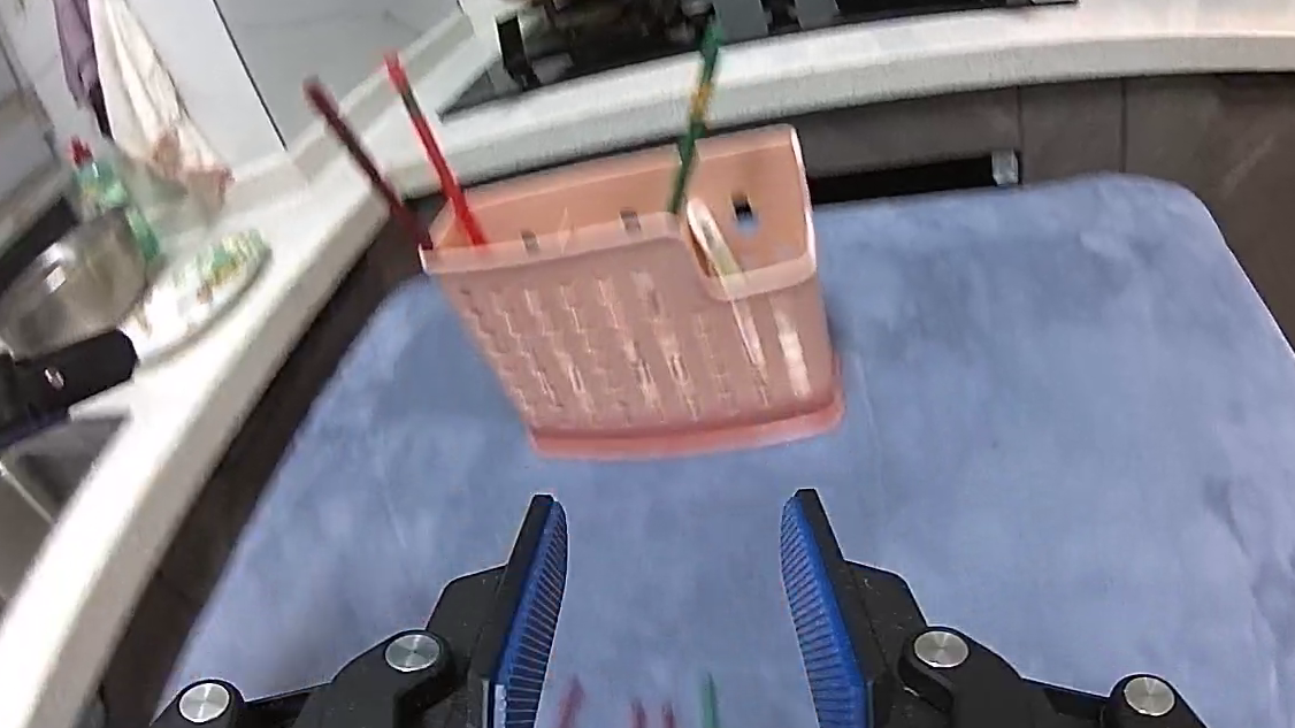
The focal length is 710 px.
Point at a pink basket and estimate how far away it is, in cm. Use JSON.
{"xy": [620, 349], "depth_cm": 34.7}
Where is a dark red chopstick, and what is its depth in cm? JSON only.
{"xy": [320, 99], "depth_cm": 28.4}
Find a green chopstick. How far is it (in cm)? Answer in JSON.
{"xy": [710, 696], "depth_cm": 28.1}
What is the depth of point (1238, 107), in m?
0.55
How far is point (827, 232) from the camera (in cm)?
50.6
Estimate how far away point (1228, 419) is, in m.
0.29
